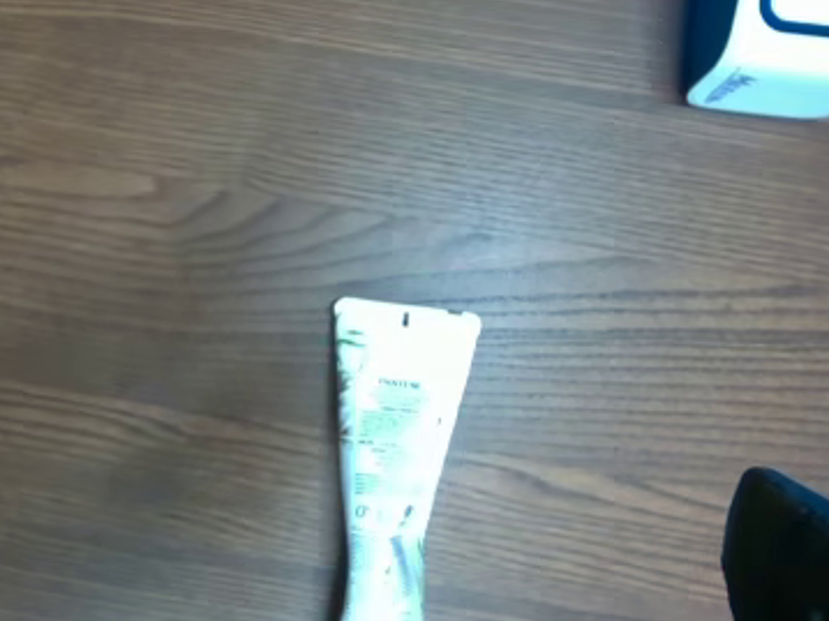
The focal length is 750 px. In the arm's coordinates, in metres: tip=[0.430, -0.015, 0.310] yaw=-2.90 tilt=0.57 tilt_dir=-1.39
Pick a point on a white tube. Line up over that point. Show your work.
White tube: pixel (402, 345)
Spot straight below the gripper: (299, 371)
Error right in the image ≈ 0.053 m
Error up in the image ≈ 0.015 m
Image right, in the arm's axes = (cos(yaw), sin(yaw)) = (cos(-2.90), sin(-2.90)) = (-0.971, -0.239)
Image up, in the arm's axes = (-sin(yaw), cos(yaw)) = (0.239, -0.971)
Move = error right * image right + error up * image up = 0.053 * (-0.971, -0.239) + 0.015 * (0.239, -0.971) = (-0.048, -0.027) m
Target = tip + move = (0.430, -0.015) + (-0.048, -0.027) = (0.382, -0.042) m
Distance to move = sqrt((-0.048)^2 + (-0.027)^2) = 0.055 m
Lined up to begin with (within 0.02 m)? 0.055 >= 0.02, so no
